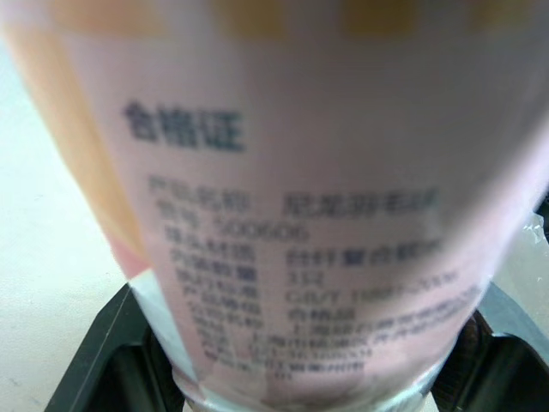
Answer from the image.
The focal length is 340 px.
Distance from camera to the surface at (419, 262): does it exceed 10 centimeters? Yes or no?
no
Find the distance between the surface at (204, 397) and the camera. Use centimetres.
6.4
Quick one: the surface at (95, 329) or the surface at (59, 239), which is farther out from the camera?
surface at (59, 239)
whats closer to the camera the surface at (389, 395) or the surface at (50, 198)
surface at (389, 395)
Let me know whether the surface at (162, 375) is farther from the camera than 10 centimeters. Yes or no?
no
